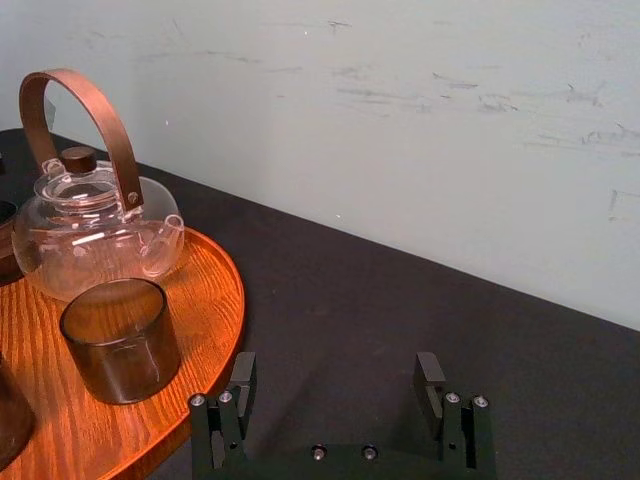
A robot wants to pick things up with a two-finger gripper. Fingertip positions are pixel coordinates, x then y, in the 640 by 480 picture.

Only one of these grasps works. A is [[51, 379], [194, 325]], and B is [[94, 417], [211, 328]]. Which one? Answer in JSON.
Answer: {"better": "A", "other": "slips"}

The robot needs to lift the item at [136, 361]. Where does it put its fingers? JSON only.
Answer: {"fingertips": [[54, 365], [187, 317]]}

